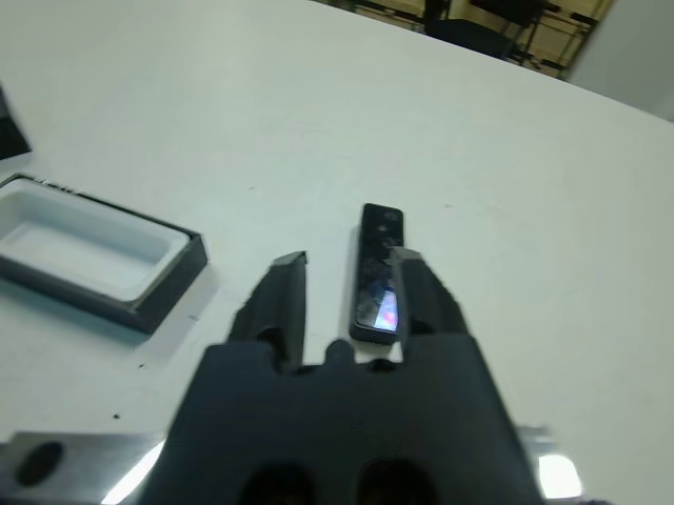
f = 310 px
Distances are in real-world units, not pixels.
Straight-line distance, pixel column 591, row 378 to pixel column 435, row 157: 8 in.
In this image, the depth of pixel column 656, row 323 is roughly 8 in.
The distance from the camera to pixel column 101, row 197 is 7 in.
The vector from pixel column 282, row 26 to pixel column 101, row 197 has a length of 14 in.
